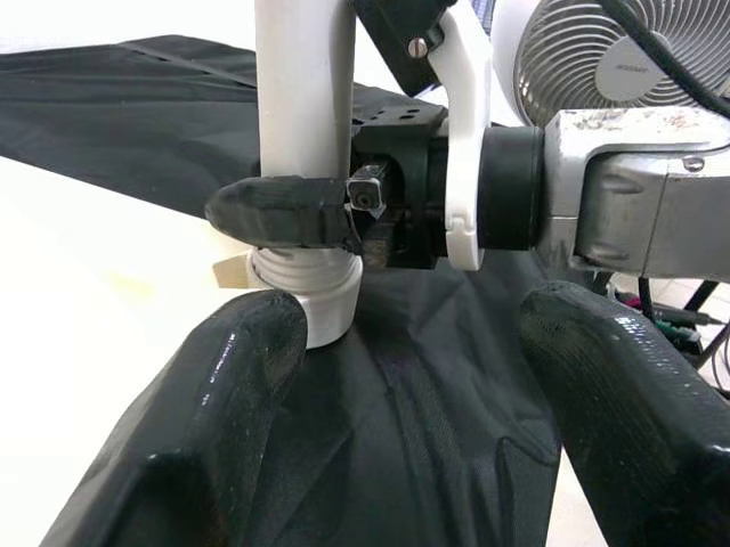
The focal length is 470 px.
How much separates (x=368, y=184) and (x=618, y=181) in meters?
0.072

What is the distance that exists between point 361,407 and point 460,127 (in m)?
0.112

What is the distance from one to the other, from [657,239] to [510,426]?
9.5 cm

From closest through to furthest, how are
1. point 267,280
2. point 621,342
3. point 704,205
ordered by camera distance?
point 621,342 → point 704,205 → point 267,280

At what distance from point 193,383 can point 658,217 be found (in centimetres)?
13.0

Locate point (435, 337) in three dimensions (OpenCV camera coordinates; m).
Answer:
(0.030, 0.031, 0.220)

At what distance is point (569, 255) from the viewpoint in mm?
149

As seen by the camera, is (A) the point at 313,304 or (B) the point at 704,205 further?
(A) the point at 313,304

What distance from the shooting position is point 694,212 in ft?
0.415

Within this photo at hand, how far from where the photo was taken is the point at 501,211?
0.485 ft

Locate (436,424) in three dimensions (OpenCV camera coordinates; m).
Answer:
(0.026, 0.060, 0.182)

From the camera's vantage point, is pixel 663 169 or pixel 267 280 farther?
pixel 267 280

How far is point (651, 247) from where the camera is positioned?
134 millimetres

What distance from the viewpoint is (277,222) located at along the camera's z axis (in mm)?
147

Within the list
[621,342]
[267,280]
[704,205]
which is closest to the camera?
[621,342]

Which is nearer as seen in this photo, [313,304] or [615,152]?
[615,152]

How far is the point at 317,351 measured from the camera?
0.202 meters

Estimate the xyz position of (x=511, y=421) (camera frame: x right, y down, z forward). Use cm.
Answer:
(5.8, 6.1, 18.9)

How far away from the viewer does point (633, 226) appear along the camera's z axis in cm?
13.4

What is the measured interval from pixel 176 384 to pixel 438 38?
116 mm

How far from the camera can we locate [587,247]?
0.146 metres

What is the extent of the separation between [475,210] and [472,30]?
0.052 metres

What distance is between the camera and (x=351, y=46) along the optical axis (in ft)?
0.503
